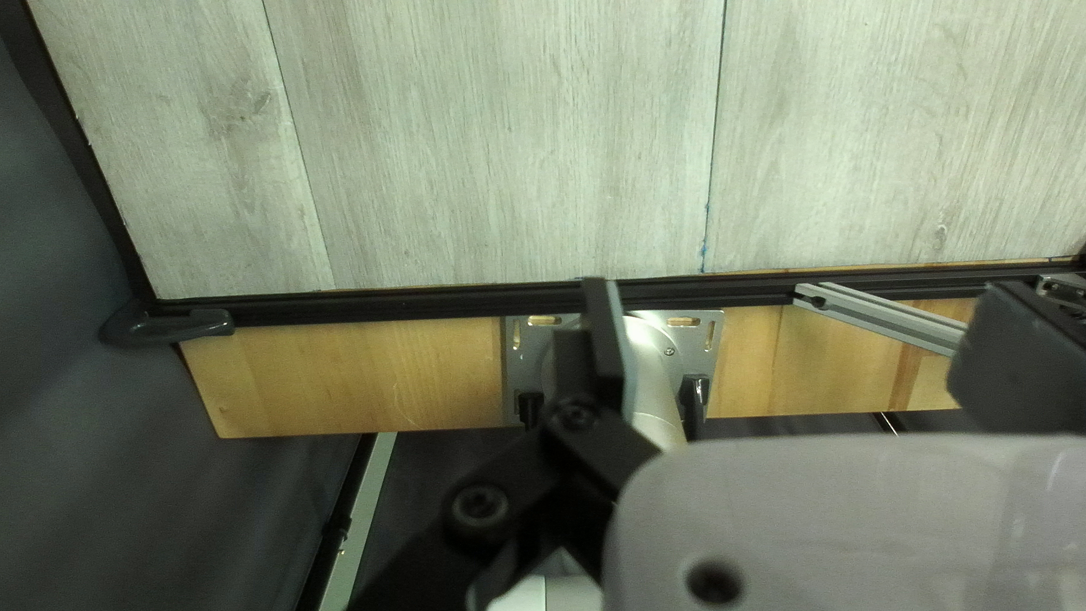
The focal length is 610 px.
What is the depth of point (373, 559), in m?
0.708
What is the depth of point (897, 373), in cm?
55.0
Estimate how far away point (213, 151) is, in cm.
45.9
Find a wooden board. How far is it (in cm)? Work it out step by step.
Position in the image: (503, 119)
Opposite edges: (301, 143), (711, 143)
Span in pixels = 711 - 301 = 410 px
Physical span ≈ 30.4 cm
Depth = focal length * physical span / span in pixels = 610 * 30.4 / 410 = 45.2 cm
